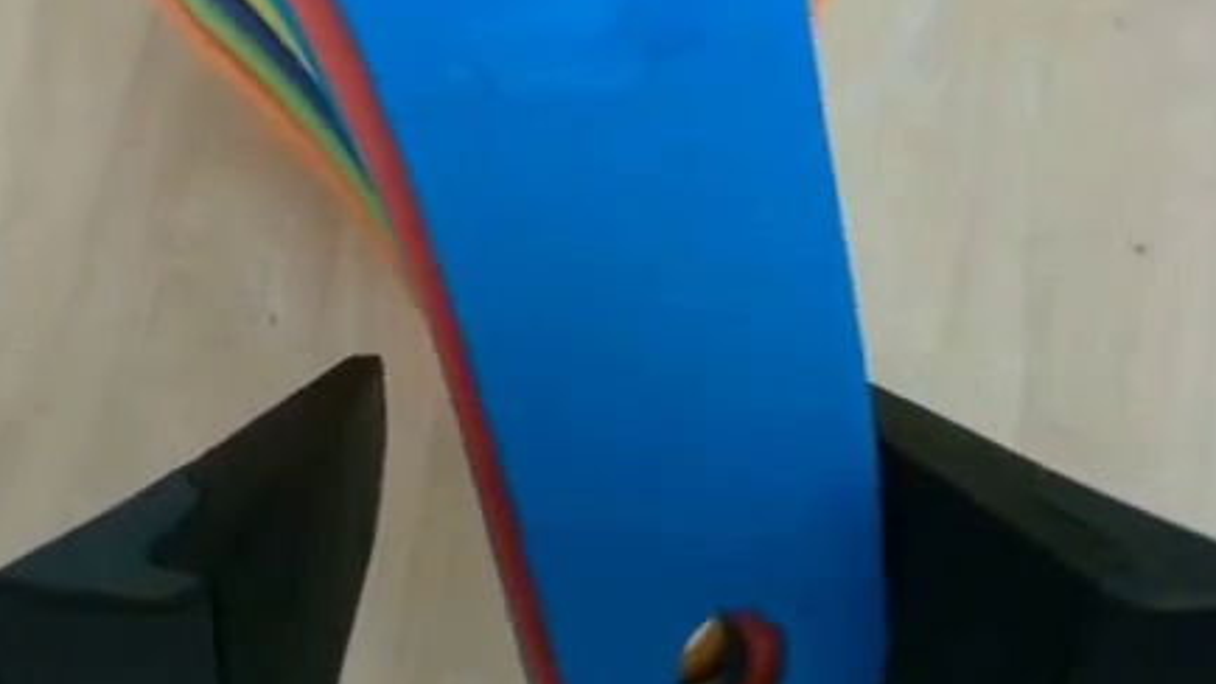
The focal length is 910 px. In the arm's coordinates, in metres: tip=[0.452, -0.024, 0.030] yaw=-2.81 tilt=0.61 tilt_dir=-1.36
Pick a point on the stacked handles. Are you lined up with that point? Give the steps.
Stacked handles: at (654, 287)
Spot straight below the gripper: (573, 392)
Gap right in the picture ≈ 0.000 m
Gap up in the picture ≈ 0.005 m
Picture right, in the arm's axes = (cos(yaw), sin(yaw)) = (cos(-2.81), sin(-2.81)) = (-0.946, -0.326)
Picture up, in the arm's axes = (-sin(yaw), cos(yaw)) = (0.326, -0.946)
Move = gap right · picture right + gap up · picture up = 0.000 · (-0.946, -0.326) + 0.005 · (0.326, -0.946) = (0.002, -0.005) m
Target = tip + move = (0.452, -0.024) + (0.002, -0.005) = (0.454, -0.029) m
Distance to move = √(0.002² + (-0.005)²) = 0.005 m
Lined up (within 0.02 m)? 0.005 < 0.02, so yes
